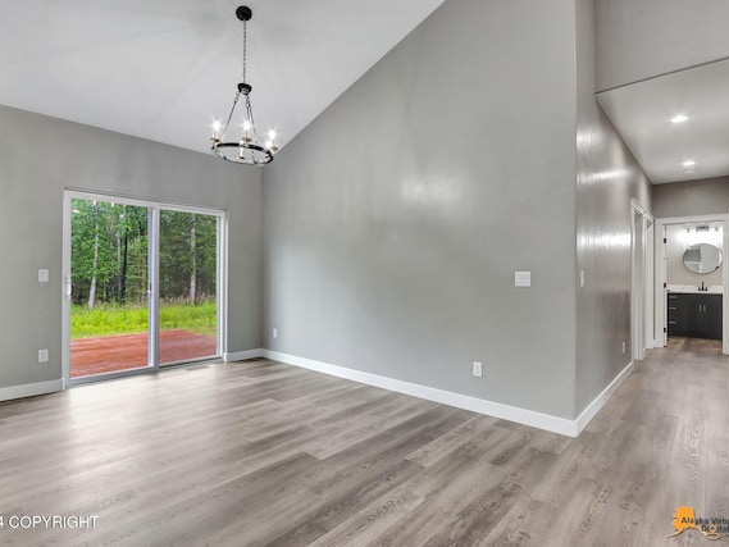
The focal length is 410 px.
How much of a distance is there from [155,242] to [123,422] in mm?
2358

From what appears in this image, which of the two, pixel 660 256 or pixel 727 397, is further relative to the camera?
pixel 660 256

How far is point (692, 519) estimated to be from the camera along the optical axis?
2.03m

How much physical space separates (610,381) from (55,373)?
562 cm

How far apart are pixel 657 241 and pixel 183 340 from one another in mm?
7437

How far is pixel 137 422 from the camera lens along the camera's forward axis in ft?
10.9

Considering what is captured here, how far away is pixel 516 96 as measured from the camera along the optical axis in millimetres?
3347

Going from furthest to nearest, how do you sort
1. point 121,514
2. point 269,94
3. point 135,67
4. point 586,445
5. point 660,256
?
point 660,256 → point 269,94 → point 135,67 → point 586,445 → point 121,514

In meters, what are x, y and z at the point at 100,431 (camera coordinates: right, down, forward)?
(-2.02, 1.21, 3.15)

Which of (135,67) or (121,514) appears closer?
(121,514)

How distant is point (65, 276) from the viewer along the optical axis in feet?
14.1

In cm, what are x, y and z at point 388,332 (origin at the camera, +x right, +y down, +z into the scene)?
(26, 62, 431)

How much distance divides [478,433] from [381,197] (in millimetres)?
2499

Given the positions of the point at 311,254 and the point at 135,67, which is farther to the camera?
the point at 311,254

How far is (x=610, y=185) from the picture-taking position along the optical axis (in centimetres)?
407

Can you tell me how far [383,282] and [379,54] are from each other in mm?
2414

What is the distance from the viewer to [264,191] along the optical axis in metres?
5.93

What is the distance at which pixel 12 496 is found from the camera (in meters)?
2.23

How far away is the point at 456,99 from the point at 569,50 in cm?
97

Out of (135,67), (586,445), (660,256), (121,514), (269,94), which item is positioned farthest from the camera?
(660,256)

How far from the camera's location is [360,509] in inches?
83.3

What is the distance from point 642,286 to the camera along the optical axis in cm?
578

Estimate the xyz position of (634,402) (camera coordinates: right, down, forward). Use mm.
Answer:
(2556, 1222, 3851)
